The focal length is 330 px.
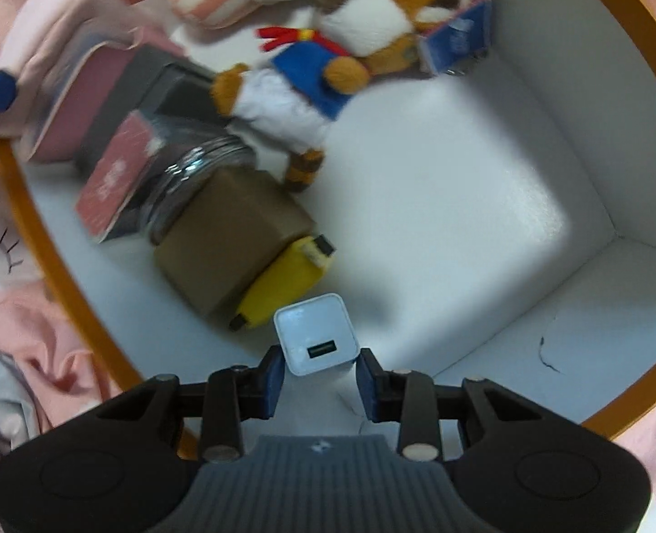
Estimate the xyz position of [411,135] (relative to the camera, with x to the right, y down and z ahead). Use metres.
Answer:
(0.045, -0.071, 0.173)

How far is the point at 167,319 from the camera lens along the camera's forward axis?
0.148 meters

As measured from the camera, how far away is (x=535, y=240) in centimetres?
16.8

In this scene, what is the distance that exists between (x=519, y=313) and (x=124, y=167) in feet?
0.706

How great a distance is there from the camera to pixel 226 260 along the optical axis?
0.147 m

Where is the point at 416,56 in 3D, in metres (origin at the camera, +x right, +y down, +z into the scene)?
(0.039, -0.091, 0.126)

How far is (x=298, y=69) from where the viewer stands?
12.8cm

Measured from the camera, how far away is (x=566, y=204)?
0.158 metres

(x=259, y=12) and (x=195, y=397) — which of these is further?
(x=259, y=12)

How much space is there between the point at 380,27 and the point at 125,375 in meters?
0.167

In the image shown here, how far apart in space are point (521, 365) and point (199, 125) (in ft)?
0.644

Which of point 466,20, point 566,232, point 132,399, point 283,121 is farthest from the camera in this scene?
point 566,232

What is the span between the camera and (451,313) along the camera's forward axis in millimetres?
190

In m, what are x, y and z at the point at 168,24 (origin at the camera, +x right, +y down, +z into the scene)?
(-0.098, -0.152, 0.157)

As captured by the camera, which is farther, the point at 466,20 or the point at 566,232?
the point at 566,232

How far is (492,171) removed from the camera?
0.166 metres

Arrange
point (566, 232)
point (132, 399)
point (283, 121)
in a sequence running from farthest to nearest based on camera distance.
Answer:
point (566, 232) → point (283, 121) → point (132, 399)

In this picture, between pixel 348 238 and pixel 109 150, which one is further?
pixel 348 238

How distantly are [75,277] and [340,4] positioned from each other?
0.157 metres

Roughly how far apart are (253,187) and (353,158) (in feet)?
0.202

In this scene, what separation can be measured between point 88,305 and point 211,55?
0.163m

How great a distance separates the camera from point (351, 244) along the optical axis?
0.193m

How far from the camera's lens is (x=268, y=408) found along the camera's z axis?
9.2 cm
